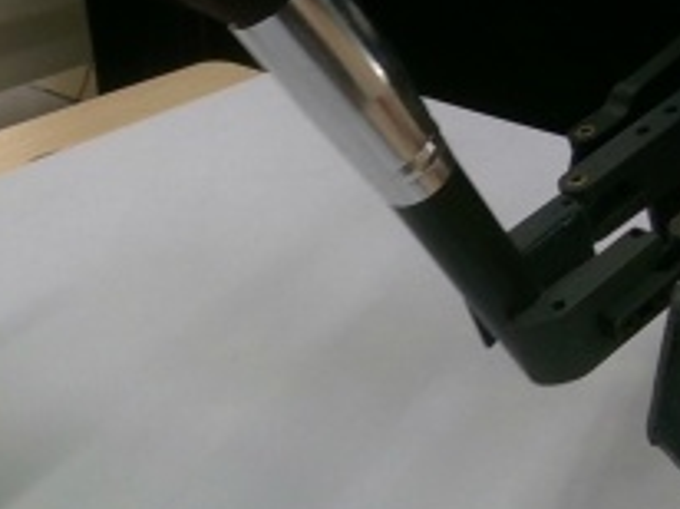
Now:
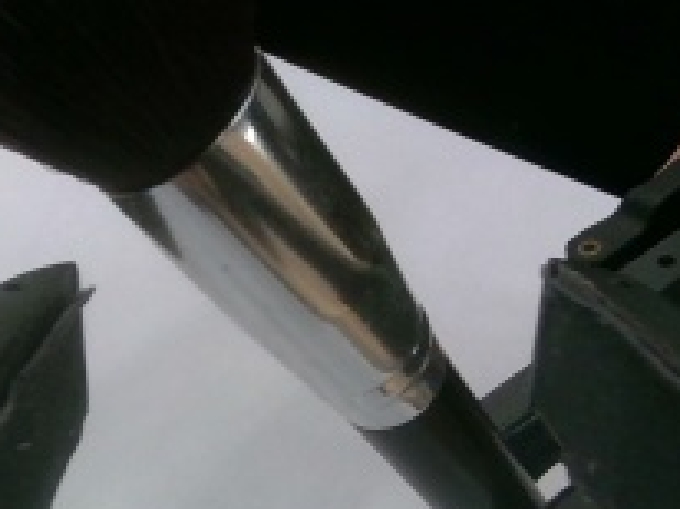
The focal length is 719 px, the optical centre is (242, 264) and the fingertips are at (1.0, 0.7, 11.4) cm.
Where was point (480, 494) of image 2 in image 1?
[499, 280]
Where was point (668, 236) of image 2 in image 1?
[645, 114]
